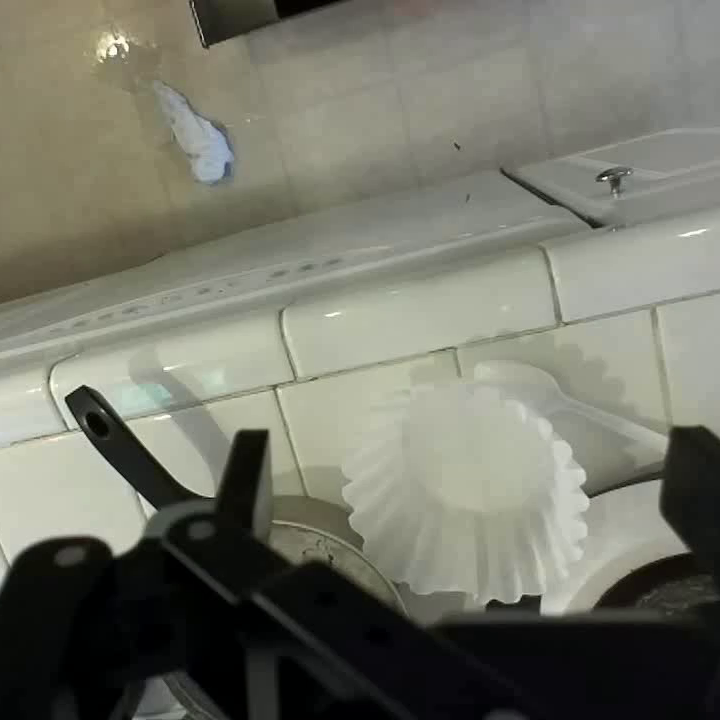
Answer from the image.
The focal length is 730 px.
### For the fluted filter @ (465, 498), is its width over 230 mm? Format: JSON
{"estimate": false}

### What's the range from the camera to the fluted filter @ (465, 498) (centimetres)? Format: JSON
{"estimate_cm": 45.1}

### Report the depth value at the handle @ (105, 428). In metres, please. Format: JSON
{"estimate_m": 0.420}

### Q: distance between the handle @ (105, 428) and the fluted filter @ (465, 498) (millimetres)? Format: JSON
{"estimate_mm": 219}

